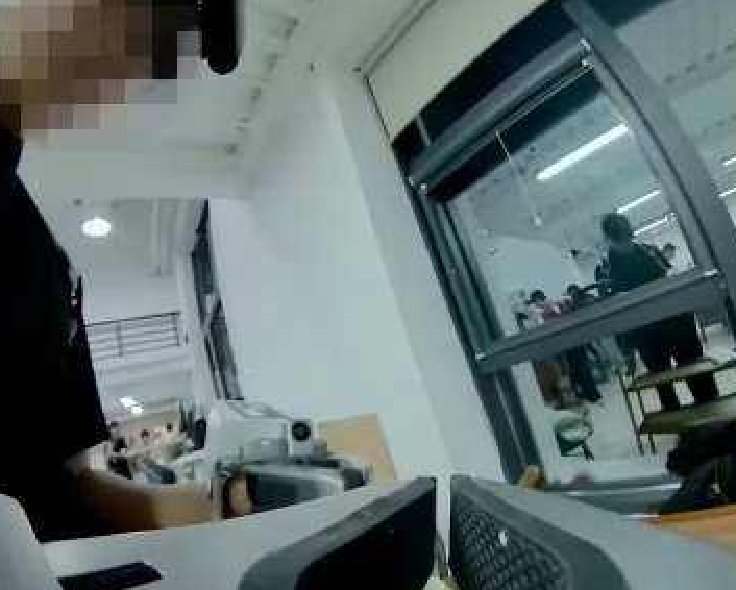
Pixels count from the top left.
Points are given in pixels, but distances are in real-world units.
How far is the point at column 278, row 203 away from the point at column 616, row 463?
2.10 meters
Does the point at column 457, row 269 sit beyond the 2 meters mark from the camera?
No
Estimate the camera's range to the point at column 616, row 463.
0.94 meters
The point at column 234, row 86 is how far from the camera?
1.61 meters
I'd like the distance from the camera to the point at column 351, row 167.
1.17 meters
What's the straight distance from the point at column 209, row 124 over to the point at column 234, row 86?
0.31 meters
camera to the point at column 209, row 124 distance pls
1.80 meters
